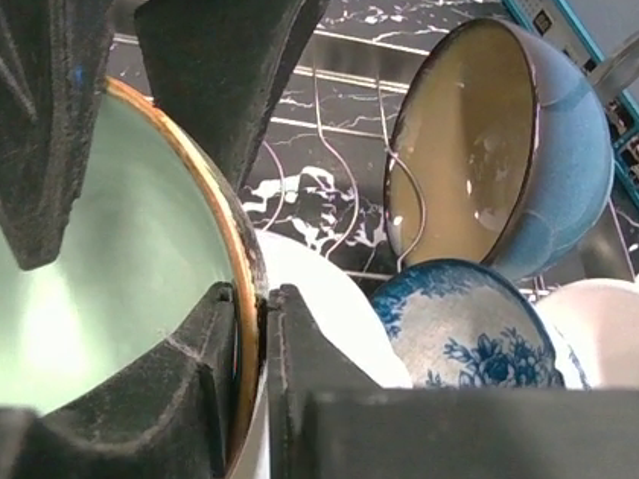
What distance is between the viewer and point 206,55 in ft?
0.645

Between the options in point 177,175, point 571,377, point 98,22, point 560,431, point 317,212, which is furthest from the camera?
point 317,212

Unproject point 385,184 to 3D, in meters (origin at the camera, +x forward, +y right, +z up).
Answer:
(0.406, 0.040, 0.034)

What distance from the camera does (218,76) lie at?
19.5 centimetres

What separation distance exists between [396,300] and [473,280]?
0.039 m

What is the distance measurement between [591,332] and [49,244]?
235mm

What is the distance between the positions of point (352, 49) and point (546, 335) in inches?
10.90

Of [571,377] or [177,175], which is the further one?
[571,377]

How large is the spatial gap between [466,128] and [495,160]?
0.030 metres

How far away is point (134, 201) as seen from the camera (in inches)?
6.69

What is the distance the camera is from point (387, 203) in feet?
1.311

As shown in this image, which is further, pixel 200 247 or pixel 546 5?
pixel 546 5

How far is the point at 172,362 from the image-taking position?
97mm

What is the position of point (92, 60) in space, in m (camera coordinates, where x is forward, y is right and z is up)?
(0.129, -0.046, 0.036)

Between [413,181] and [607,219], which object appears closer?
[413,181]

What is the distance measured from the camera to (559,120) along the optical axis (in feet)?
0.958

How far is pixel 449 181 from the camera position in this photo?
14.35 inches

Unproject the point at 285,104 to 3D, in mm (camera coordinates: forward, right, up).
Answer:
(416, -22, 86)

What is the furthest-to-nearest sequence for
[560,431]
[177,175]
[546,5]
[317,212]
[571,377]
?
1. [546,5]
2. [317,212]
3. [571,377]
4. [177,175]
5. [560,431]

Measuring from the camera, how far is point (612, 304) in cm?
28.7

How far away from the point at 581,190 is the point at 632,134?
18.8 centimetres

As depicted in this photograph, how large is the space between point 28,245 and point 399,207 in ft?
0.900

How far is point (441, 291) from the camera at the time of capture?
0.280m
